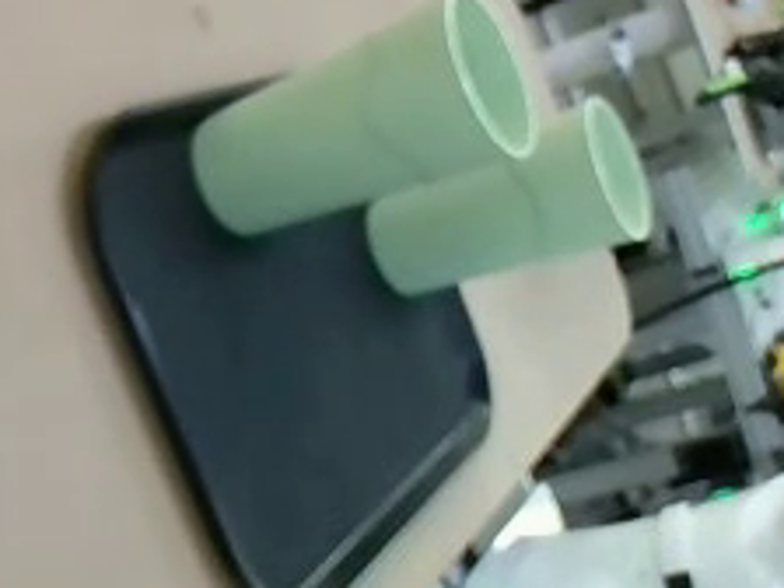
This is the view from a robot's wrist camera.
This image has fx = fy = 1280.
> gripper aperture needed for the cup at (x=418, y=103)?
7 cm
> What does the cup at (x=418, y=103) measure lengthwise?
17 cm
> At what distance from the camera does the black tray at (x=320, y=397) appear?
69 cm
